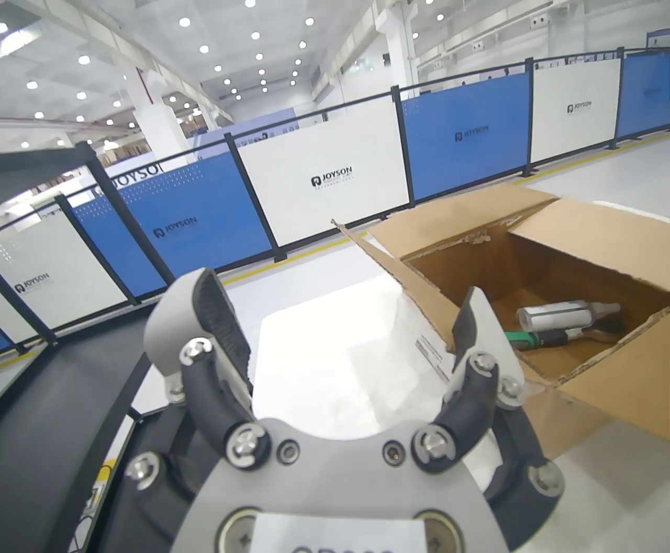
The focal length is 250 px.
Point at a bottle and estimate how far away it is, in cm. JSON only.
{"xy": [578, 313], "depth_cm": 33.7}
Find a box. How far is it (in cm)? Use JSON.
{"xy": [540, 227], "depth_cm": 35.9}
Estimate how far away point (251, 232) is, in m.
2.42
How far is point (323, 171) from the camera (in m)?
2.31
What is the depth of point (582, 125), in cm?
264.3
